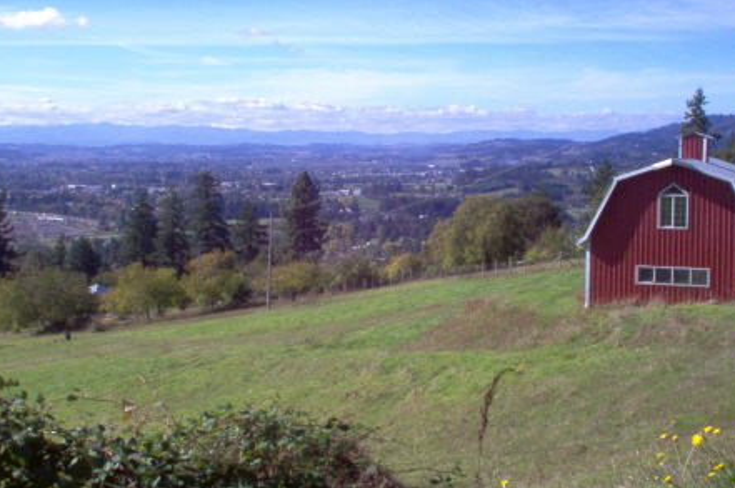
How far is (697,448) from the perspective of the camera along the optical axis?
682 centimetres

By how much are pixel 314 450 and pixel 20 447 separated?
1865 millimetres

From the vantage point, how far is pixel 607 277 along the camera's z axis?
864 inches

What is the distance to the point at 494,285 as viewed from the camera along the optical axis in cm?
3388

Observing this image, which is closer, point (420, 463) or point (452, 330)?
point (420, 463)

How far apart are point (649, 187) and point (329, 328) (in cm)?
1338

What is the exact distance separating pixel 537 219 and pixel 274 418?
173 ft

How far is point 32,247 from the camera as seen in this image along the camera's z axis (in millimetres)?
75237

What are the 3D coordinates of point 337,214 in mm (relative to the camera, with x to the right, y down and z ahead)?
(-3173, -3156, 78441)

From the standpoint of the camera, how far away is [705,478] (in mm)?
4753

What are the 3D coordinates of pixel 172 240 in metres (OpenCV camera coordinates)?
(-17.63, -0.30, 66.99)

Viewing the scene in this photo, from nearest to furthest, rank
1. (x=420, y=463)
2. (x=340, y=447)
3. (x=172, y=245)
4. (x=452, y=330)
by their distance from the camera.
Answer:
(x=340, y=447) → (x=420, y=463) → (x=452, y=330) → (x=172, y=245)

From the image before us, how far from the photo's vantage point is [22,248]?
7446 centimetres

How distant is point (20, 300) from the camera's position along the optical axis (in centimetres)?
4581

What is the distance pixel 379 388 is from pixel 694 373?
6.72 metres

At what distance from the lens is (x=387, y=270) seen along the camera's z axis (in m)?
57.4

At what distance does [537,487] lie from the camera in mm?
7798

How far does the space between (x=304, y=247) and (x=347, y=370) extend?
48248mm

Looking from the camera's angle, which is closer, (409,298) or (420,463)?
(420,463)

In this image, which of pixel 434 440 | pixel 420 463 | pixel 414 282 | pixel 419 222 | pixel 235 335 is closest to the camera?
pixel 420 463

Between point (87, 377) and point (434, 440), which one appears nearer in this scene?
point (434, 440)

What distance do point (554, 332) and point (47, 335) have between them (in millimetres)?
36363

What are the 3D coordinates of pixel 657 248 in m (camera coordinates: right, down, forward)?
(8.06, 0.12, 21.32)
